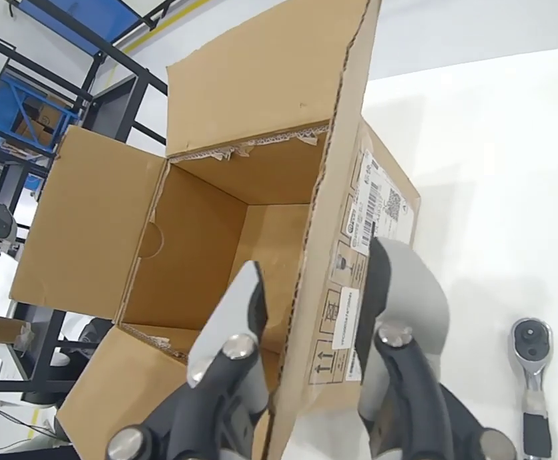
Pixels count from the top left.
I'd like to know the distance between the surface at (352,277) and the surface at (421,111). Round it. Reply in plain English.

About 27 cm apart.

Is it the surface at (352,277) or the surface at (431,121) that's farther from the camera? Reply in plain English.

The surface at (431,121), it's more distant.

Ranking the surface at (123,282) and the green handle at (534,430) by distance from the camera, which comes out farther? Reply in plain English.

The surface at (123,282) is the farther one.

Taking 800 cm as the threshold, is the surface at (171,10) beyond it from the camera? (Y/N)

N.

